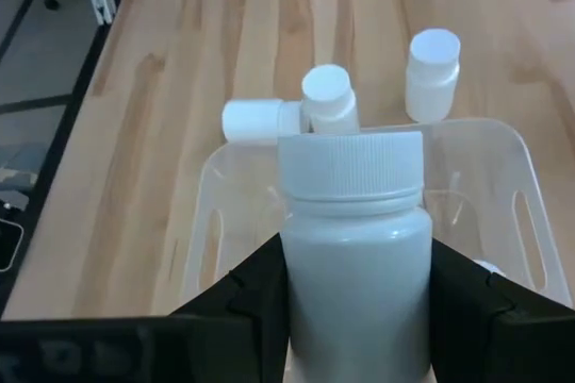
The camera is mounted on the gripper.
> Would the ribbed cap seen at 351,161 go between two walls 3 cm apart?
yes
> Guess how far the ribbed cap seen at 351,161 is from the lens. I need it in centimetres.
7
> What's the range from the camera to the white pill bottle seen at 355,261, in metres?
0.07
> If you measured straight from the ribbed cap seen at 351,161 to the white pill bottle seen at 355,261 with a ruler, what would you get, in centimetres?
2
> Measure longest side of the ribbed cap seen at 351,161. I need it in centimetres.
3
